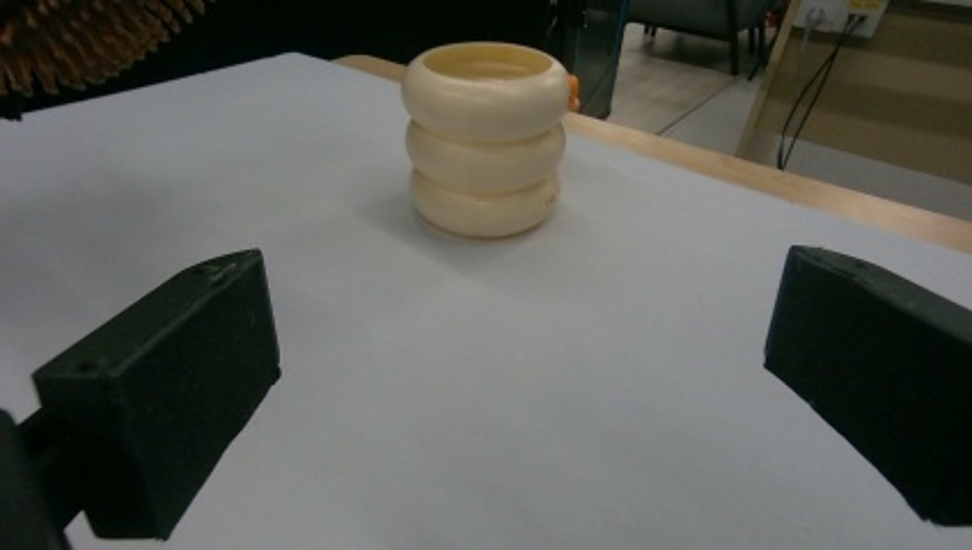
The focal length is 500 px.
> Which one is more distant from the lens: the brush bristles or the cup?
When the brush bristles and the cup are compared by camera distance, the farther is the cup.
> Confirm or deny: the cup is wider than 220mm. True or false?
False
